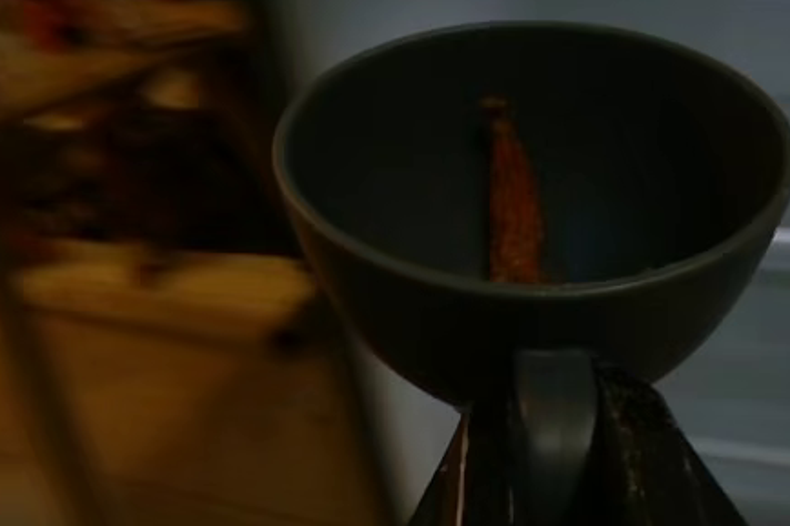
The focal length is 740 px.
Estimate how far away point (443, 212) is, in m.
0.181
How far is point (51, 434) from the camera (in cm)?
82.9
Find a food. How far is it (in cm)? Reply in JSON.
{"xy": [516, 210], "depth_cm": 17.1}
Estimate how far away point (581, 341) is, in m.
0.106
